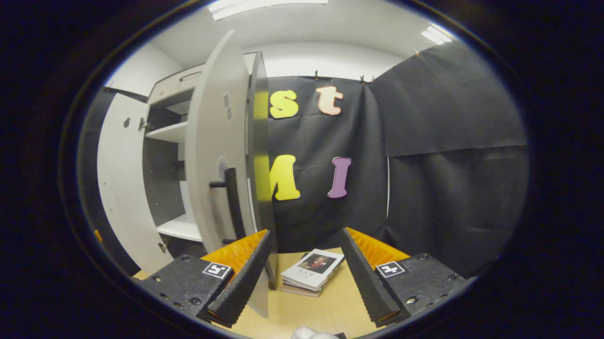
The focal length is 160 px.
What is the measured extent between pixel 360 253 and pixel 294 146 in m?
0.924

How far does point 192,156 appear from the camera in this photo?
0.445 feet

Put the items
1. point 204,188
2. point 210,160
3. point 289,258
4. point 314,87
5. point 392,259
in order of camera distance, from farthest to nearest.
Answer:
point 314,87 → point 289,258 → point 210,160 → point 204,188 → point 392,259

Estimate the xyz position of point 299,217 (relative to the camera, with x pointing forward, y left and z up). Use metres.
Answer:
(0.975, 0.019, -0.340)

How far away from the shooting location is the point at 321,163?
3.176ft

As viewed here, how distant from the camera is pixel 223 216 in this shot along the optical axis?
7.77 inches

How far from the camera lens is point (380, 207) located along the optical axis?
95.8 cm

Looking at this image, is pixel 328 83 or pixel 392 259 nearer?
pixel 392 259

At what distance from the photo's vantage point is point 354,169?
97.3 centimetres

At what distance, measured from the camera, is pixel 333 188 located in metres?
0.978

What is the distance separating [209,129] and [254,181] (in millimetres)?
237

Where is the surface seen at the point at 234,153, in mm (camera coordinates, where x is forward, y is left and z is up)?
(287, 139, 45)

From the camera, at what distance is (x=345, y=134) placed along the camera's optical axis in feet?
3.138

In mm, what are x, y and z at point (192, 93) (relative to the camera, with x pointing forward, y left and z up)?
(388, 428, 352)

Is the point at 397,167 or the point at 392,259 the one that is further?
the point at 397,167

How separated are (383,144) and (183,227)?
49.91 inches

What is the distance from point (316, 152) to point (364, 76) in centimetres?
88.5

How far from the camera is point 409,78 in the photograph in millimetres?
548

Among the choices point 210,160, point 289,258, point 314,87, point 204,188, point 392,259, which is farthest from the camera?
point 314,87

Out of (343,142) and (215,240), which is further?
(343,142)

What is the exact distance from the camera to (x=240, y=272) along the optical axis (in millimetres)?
70

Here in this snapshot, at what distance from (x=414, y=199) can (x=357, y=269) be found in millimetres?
910

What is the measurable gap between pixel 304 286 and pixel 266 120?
82.4 centimetres
